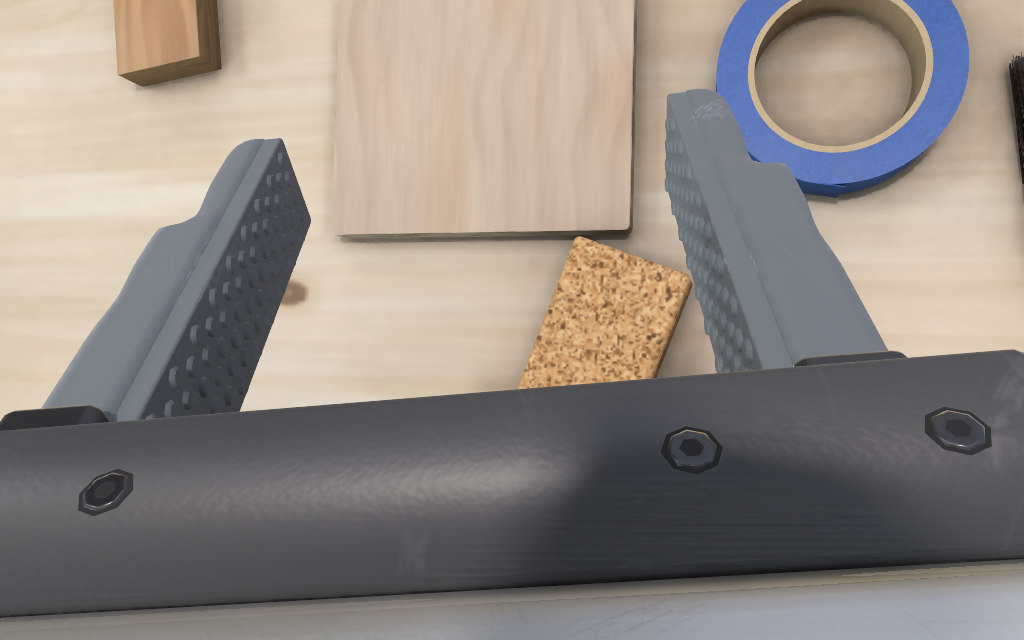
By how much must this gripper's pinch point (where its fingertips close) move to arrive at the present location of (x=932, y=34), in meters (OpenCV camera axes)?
(0.202, -0.101, 0.197)

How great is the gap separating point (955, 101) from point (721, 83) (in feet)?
0.344

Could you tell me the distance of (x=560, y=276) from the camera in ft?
1.254

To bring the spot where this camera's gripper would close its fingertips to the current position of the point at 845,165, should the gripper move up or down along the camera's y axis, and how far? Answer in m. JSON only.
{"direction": "up", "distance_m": 0.041}

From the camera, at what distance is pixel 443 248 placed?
16.87 inches

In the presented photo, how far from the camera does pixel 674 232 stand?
1.300ft

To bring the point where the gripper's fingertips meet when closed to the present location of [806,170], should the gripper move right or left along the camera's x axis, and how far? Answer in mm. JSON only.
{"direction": "right", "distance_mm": 148}

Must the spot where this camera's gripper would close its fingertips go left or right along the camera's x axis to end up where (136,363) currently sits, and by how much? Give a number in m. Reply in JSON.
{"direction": "left", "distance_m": 0.042}

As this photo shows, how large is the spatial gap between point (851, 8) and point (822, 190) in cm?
9.4

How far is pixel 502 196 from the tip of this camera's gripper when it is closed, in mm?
259

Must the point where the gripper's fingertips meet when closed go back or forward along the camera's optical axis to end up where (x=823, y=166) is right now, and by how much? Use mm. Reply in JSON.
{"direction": "forward", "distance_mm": 206}

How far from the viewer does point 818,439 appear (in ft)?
0.196

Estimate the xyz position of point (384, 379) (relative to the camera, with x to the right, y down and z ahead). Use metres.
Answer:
(-0.074, 0.035, 0.434)

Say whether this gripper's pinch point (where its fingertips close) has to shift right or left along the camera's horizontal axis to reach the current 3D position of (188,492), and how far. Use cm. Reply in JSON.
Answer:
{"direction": "left", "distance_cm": 2.1}

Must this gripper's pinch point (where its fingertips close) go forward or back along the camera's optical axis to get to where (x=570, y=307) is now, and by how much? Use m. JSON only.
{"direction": "forward", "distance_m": 0.230}

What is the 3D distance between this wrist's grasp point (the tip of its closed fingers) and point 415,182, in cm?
27.7

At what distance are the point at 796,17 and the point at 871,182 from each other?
0.308 feet

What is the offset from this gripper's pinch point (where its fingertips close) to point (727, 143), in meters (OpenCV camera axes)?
(0.042, 0.003, -0.027)

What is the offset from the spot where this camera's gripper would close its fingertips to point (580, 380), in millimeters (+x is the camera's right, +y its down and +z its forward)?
(41, 62, 227)

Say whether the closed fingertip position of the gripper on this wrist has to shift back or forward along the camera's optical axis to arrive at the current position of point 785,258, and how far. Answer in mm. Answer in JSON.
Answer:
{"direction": "back", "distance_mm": 52}
